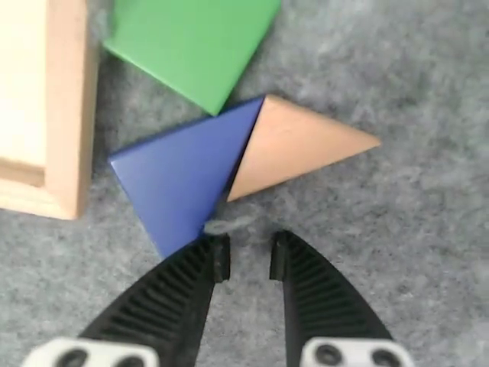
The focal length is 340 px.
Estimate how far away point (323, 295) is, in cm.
9.5
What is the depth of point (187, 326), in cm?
8.8
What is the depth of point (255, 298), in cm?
14.3
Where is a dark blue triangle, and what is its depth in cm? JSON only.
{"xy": [183, 172], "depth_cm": 11.3}
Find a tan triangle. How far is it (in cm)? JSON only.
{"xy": [294, 145], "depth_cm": 11.0}
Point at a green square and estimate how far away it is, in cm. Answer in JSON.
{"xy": [191, 42], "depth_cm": 9.7}
